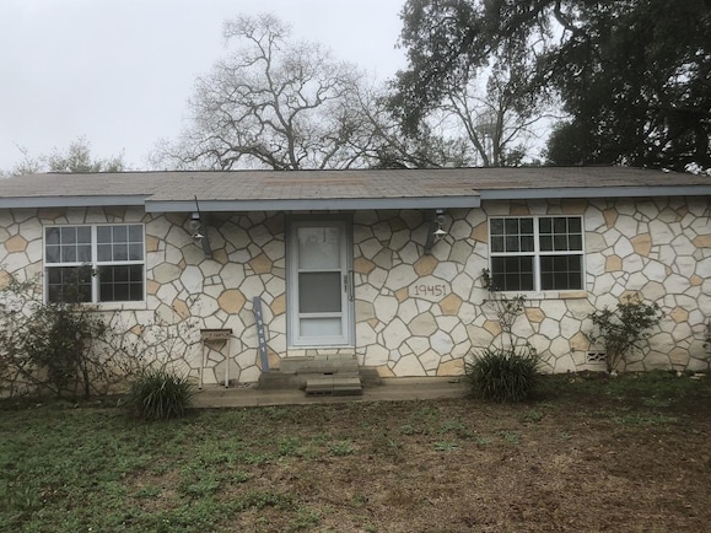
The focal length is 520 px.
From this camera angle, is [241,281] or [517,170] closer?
[241,281]

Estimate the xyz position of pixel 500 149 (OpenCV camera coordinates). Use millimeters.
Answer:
(7218, -5852, 26050)

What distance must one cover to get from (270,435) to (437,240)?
3809 millimetres

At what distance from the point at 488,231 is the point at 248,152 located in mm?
21667

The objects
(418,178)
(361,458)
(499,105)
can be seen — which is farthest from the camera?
(499,105)

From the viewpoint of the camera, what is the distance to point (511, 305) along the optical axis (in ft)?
25.7

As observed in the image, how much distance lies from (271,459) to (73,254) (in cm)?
471

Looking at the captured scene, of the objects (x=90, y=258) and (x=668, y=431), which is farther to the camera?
(x=90, y=258)

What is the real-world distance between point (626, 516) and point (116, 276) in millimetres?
6831

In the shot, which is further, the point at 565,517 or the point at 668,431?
the point at 668,431

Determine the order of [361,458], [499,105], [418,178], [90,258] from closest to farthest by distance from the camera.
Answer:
[361,458] < [90,258] < [418,178] < [499,105]

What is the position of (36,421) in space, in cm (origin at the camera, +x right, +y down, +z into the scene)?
(-373, 181, 614)

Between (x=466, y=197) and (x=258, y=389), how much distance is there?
12.8 feet

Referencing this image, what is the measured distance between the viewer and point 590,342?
26.0 feet

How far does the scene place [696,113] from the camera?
14.4 m

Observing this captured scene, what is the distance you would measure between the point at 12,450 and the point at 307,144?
24171 millimetres

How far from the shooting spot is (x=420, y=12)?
17.6m

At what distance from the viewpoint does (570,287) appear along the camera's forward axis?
8.01m

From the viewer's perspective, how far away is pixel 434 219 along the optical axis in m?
7.44

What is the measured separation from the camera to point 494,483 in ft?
13.8

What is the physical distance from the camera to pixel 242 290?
306 inches

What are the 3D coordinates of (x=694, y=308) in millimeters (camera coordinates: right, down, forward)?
(5161, 642, 8031)

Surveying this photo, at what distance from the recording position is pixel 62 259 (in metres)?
7.52
